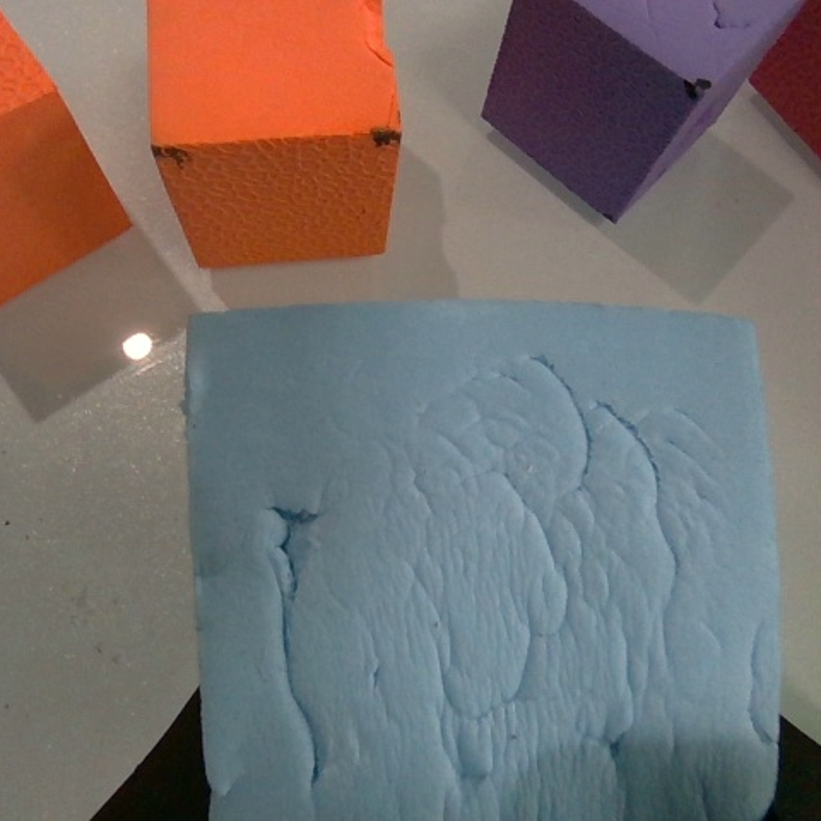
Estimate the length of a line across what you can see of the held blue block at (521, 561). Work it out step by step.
Real size ≈ 5.5 cm
Edges: (194, 561), (777, 561)
Size in pixels = 777 - 194 = 583 px
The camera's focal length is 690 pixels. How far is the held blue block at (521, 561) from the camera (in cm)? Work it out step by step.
Depth = focal length × real size / size in pixels = 690 × 5.5 / 583 = 6.5 cm
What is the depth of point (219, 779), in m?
0.06
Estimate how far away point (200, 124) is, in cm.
15.6
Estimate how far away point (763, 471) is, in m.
0.07
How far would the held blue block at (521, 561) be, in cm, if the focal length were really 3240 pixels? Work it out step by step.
Depth = focal length × real size / size in pixels = 3240 × 5.5 / 583 = 30.6 cm
